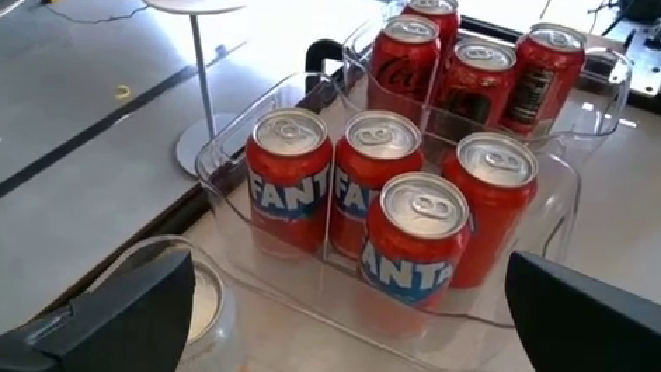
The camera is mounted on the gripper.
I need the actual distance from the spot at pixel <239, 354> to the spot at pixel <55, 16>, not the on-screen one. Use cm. 298.3 cm
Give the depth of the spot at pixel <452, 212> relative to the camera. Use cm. 28.6 cm
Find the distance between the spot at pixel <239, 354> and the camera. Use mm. 259 mm
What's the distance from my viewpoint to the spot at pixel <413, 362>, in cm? 34.5 cm
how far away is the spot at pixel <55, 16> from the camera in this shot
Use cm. 255.0 cm
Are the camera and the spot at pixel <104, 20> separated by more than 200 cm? Yes
